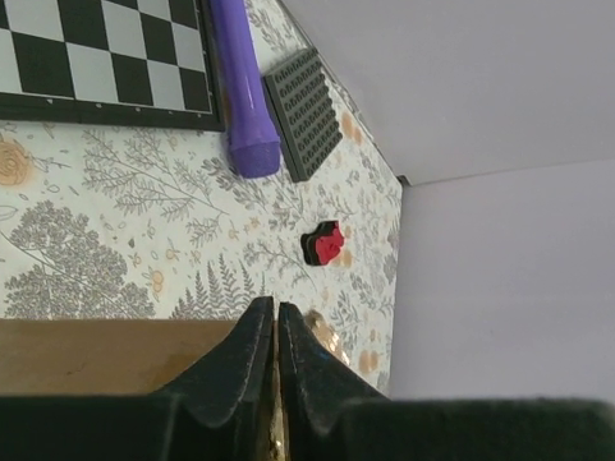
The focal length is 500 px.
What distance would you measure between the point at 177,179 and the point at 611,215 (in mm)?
723

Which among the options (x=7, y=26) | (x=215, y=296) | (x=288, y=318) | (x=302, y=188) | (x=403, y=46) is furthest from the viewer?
(x=403, y=46)

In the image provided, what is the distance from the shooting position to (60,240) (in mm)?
318

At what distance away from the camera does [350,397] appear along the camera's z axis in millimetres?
79

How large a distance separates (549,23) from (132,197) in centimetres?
55.9

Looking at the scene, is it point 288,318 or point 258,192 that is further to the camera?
point 258,192

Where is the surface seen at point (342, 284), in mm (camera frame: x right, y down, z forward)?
(47, 74, 694)

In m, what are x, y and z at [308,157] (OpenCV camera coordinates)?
(0.001, -0.085, 0.595)

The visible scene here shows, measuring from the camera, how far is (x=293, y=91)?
0.574 metres

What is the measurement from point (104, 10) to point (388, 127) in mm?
592

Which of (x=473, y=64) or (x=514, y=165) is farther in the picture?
(x=514, y=165)

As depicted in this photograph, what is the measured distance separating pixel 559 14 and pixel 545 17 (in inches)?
0.61

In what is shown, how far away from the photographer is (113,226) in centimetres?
35.7

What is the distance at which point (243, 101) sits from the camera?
472 millimetres

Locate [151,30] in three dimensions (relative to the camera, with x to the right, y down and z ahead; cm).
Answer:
(-12.0, -15.3, 38.3)

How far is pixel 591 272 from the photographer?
0.805m

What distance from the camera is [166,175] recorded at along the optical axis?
0.412 meters

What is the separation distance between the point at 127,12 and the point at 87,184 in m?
0.130

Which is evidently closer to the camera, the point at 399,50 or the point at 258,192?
the point at 258,192

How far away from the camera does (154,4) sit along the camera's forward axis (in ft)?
1.270

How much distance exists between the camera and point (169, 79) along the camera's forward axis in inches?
15.57

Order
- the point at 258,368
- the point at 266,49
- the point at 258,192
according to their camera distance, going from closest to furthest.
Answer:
the point at 258,368
the point at 258,192
the point at 266,49

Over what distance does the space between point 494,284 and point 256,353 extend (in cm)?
83.4
